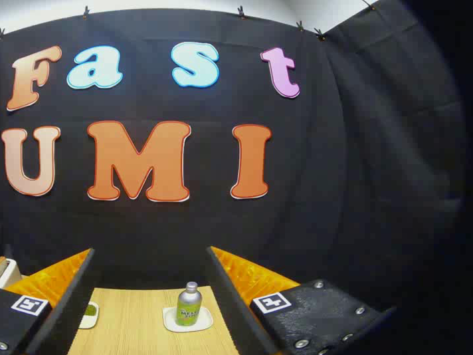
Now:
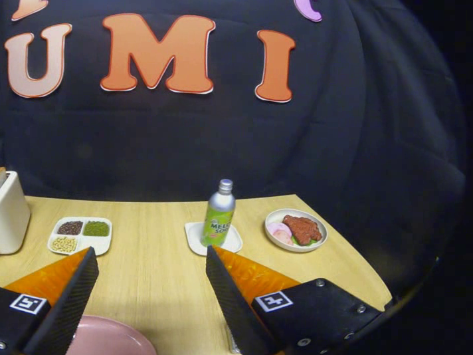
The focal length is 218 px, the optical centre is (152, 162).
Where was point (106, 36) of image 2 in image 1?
[91, 145]
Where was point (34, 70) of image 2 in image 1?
[29, 169]
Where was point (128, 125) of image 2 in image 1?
[114, 226]
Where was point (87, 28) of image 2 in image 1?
[74, 132]
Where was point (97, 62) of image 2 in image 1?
[84, 170]
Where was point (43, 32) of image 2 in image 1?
[35, 132]
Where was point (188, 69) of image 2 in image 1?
[165, 179]
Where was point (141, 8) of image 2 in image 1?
[123, 112]
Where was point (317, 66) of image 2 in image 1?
[293, 151]
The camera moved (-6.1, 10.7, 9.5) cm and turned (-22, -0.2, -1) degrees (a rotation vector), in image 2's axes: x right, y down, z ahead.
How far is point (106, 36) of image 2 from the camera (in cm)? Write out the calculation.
In image 1: (91, 145)
Lens distortion: too large to triangulate
Estimated depth ≈ 58.3 cm
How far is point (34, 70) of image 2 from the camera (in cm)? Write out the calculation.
In image 1: (29, 169)
Lens distortion: too large to triangulate
Estimated depth ≈ 63.3 cm
